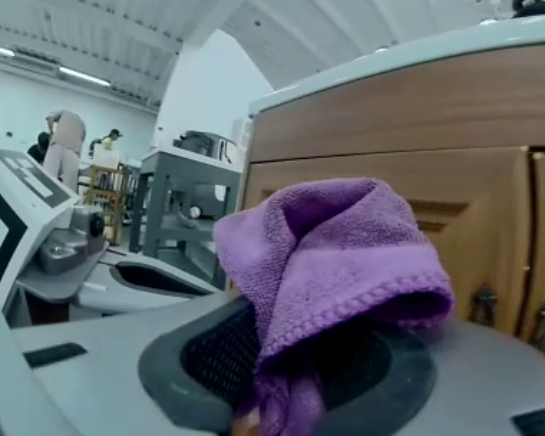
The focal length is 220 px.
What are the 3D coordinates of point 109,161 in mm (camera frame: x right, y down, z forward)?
(-1530, -472, 1733)

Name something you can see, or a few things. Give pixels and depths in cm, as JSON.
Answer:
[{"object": "cloth", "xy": [327, 267], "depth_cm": 8.0}]

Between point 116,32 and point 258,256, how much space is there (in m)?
4.698

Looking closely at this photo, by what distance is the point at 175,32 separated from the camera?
2.508 m

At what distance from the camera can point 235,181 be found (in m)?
1.038

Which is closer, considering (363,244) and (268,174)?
(363,244)

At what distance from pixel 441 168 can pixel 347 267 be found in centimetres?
9.7

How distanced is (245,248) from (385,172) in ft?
0.363

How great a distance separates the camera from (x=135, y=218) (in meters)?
1.365

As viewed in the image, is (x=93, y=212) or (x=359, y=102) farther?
(x=359, y=102)

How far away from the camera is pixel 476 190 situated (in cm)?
9.4

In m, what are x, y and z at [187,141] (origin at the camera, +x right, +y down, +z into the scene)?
(-1.124, -0.964, 2.606)

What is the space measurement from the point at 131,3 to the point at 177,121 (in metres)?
1.898

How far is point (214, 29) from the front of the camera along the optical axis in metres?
2.157

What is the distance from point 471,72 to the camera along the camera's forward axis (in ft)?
0.290

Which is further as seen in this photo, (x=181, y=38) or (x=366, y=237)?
(x=181, y=38)

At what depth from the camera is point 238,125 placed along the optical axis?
3.746 m

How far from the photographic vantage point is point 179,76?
267.7 cm
